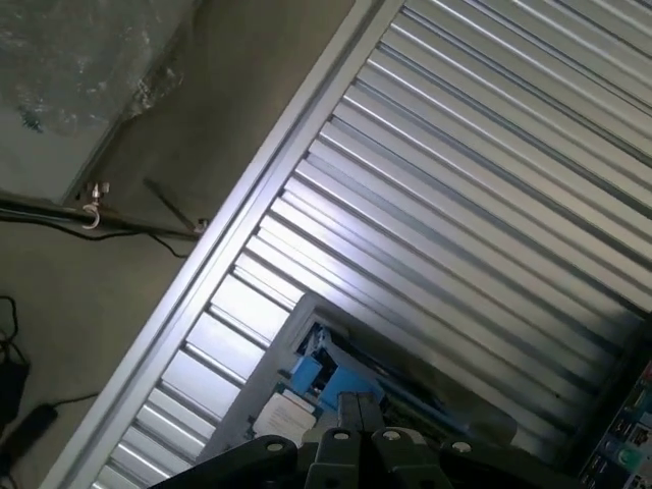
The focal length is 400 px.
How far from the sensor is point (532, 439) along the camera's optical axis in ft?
1.117

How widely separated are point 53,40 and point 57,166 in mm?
332

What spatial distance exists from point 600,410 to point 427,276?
0.178 m

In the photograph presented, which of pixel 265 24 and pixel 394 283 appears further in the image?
pixel 265 24

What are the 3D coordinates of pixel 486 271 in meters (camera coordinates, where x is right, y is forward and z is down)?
(0.140, 0.346, 0.019)

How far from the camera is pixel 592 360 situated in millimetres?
341

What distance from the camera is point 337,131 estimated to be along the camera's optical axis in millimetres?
358

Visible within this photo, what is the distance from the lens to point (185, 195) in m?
1.195

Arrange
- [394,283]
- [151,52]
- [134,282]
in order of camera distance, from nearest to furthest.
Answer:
1. [394,283]
2. [151,52]
3. [134,282]

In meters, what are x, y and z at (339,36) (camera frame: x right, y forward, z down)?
(0.013, 0.361, -0.193)

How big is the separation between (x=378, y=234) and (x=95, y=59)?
108.0 cm

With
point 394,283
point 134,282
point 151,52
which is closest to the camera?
point 394,283

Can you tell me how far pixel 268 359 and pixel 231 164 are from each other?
951mm

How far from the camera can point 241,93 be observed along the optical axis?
121.0 cm

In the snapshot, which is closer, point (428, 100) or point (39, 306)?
point (428, 100)

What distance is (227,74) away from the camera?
121.6cm

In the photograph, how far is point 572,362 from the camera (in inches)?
13.43

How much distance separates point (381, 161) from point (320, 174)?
5.5cm

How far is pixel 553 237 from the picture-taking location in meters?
0.347

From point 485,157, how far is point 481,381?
0.195 metres

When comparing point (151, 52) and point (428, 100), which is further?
point (151, 52)

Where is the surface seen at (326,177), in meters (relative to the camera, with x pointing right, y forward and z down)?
(0.001, 0.355, -0.063)

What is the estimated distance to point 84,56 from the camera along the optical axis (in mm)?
1052
